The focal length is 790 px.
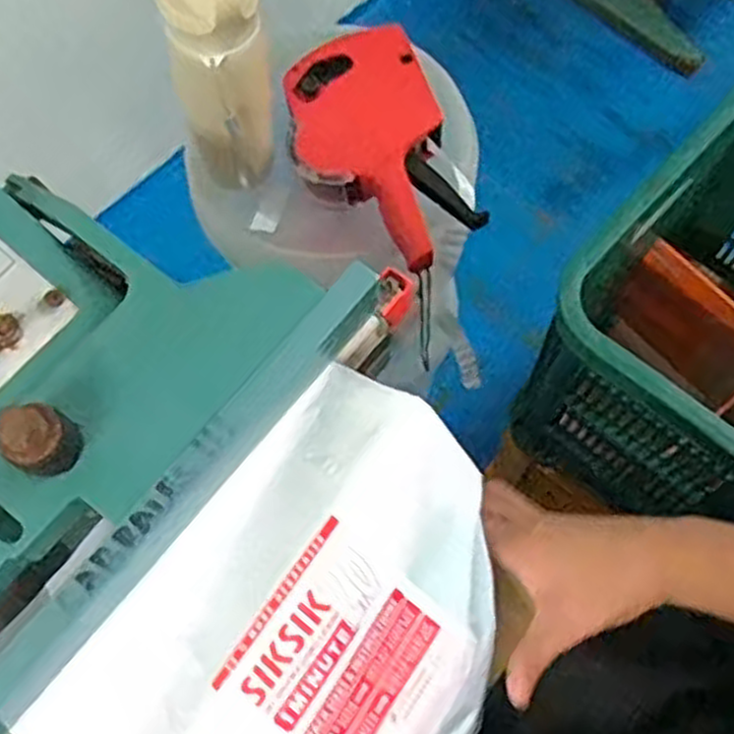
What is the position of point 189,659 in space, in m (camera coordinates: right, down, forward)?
(-0.088, 0.145, 0.383)

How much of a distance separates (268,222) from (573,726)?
454mm

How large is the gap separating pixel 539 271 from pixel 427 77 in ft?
2.186

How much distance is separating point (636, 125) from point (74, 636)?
128.8 cm

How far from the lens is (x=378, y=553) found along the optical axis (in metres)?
0.371

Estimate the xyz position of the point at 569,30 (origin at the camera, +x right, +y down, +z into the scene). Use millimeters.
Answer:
(361, -599, 1429)

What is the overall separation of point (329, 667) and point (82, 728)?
136 mm

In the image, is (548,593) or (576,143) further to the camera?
(576,143)

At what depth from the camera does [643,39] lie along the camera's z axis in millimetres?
1422

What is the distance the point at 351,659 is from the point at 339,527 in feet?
0.203

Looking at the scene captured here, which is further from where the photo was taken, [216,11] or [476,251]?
[476,251]

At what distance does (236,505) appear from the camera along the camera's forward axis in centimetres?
44.1

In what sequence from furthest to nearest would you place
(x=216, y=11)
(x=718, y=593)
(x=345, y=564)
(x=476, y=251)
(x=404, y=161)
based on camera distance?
(x=476, y=251) → (x=404, y=161) → (x=216, y=11) → (x=718, y=593) → (x=345, y=564)

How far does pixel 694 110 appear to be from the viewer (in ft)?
4.504

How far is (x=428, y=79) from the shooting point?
0.689m

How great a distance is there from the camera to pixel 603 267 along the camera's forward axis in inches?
33.07

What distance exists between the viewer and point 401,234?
0.648 m

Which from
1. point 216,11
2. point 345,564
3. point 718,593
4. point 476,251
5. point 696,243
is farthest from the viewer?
point 476,251

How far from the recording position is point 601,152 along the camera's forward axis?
134.2 cm

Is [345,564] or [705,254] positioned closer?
[345,564]

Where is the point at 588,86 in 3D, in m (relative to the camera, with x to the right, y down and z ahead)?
(0.389, -0.492, 1.399)

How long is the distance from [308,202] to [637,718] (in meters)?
0.468

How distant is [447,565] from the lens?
0.397 m
